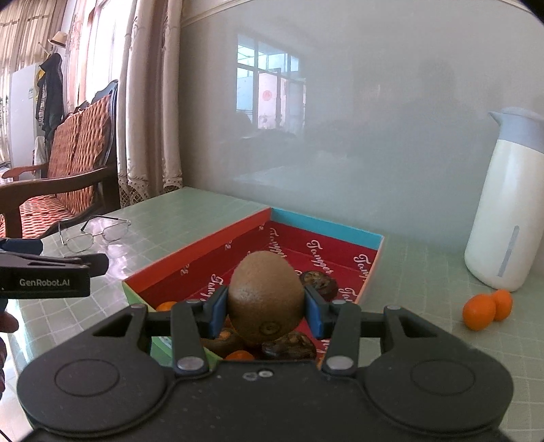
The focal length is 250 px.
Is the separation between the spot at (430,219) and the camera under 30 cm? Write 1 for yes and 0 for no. 0
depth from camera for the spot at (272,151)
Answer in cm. 56.5 cm
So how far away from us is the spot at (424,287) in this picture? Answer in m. 0.285 m
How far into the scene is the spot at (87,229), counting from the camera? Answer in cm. 41.0 cm
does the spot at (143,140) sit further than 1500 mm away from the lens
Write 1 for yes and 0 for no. 0
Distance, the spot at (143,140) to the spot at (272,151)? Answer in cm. 38.9 cm
